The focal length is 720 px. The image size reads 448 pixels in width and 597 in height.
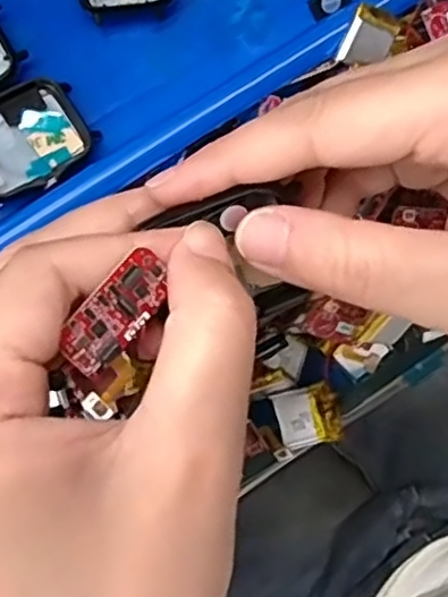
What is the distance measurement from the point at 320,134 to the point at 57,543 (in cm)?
9.4

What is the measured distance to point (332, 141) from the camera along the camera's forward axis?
0.498 ft

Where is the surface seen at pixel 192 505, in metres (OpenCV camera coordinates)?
(-0.006, 0.038, 0.139)

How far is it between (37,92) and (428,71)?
6.27 inches

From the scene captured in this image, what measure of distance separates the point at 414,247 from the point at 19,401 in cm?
8.7

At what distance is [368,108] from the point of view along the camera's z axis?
14.8 centimetres

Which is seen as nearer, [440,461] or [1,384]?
[1,384]

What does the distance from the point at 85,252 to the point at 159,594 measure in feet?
0.22

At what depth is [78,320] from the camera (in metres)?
0.15

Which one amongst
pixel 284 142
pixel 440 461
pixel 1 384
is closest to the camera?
pixel 1 384

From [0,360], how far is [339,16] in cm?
17.6

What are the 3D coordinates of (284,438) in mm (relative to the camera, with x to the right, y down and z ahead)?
(20, 46, 248)

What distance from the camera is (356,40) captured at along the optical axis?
0.23 metres

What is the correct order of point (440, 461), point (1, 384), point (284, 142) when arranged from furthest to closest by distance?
point (440, 461)
point (284, 142)
point (1, 384)

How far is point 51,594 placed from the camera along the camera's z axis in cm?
13.4

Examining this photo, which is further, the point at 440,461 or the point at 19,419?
the point at 440,461

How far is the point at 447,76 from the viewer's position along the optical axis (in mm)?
144

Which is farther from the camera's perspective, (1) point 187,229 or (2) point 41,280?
(1) point 187,229

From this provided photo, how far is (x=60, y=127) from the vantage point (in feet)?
0.84

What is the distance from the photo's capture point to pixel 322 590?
1.300 feet

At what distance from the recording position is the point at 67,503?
0.13 meters

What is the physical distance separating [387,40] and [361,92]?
0.335ft

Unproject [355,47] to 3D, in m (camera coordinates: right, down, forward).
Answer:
(0.045, -0.085, 0.235)
